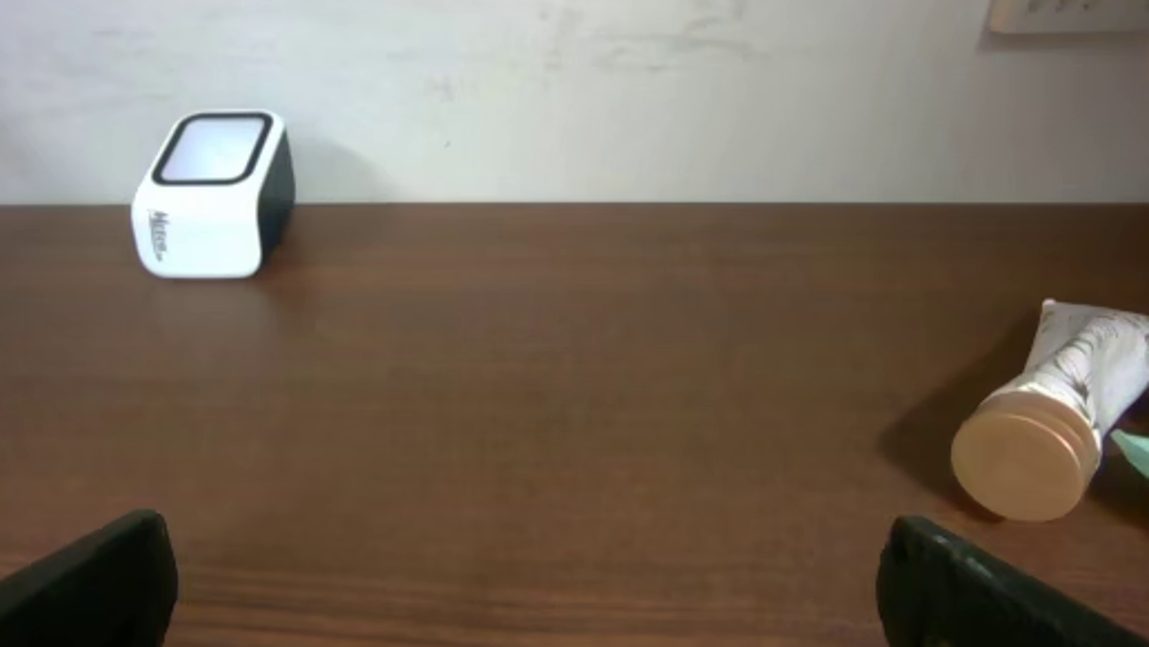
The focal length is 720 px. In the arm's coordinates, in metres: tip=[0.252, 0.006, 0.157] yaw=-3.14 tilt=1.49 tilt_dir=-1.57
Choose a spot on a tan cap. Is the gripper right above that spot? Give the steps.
Tan cap: at (1061, 414)
Spot straight below the gripper: below the picture
Gap right in the picture ≈ 0.212 m
Gap up in the picture ≈ 0.162 m
Picture right, in the arm's axes = (cos(yaw), sin(yaw)) = (cos(-3.14), sin(-3.14)) = (-1.000, -0.002)
Picture up, in the arm's axes = (-sin(yaw), cos(yaw)) = (0.002, -1.000)
Move = gap right * picture right + gap up * picture up = 0.212 * (-1.000, -0.002) + 0.162 * (0.002, -1.000) = (-0.212, -0.162) m
Target = tip + move = (0.252, 0.006) + (-0.212, -0.162) = (0.040, -0.156) m
Distance to move = sqrt((-0.212)^2 + (-0.162)^2) = 0.267 m
Lined up (within 0.02 m)? 0.267 >= 0.02, so no
